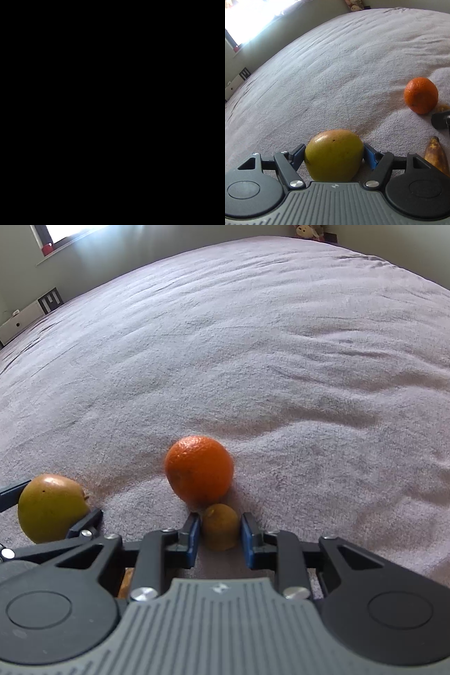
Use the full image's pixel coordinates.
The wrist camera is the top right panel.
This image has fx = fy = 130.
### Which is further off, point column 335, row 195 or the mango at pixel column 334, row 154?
The mango at pixel column 334, row 154.

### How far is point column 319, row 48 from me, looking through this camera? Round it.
50 cm.

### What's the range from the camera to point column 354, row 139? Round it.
12 cm.

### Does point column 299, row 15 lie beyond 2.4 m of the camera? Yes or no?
No.

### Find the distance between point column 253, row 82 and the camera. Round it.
79 cm.

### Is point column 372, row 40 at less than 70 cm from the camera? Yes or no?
Yes.

